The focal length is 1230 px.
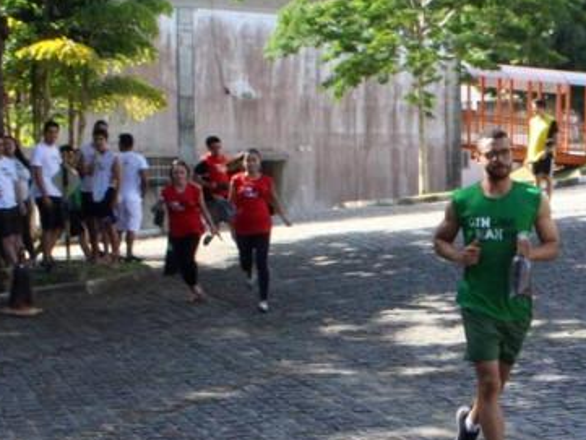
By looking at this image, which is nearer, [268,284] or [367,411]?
[367,411]

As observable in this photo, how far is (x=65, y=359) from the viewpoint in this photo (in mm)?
10314

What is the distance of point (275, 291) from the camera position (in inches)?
533

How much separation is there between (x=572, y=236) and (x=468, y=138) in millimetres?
18897

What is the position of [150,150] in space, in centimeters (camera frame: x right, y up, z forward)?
(-341, 167, 2950)

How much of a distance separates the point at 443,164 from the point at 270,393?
27851 mm

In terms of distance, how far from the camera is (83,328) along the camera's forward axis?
466 inches

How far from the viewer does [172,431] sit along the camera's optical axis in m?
7.61

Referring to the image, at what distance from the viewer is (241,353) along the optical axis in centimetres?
1017

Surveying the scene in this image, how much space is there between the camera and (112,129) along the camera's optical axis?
29.1 metres

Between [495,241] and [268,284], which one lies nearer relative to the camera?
[495,241]

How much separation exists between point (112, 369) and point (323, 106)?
23507 mm

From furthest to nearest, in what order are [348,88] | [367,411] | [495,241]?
1. [348,88]
2. [367,411]
3. [495,241]

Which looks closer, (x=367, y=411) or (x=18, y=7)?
(x=367, y=411)

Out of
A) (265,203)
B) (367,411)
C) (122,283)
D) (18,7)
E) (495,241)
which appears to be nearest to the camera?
(495,241)

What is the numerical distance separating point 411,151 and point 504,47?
780cm

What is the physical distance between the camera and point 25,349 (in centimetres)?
1086

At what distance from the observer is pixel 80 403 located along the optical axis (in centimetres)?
856

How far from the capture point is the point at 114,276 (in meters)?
14.7

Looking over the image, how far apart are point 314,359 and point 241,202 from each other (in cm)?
284

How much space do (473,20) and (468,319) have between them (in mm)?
22648

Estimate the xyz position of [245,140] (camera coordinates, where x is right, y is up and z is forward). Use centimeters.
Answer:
(-118, 200, 3093)

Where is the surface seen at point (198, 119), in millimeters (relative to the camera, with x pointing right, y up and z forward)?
(-2270, 2433, 29798)
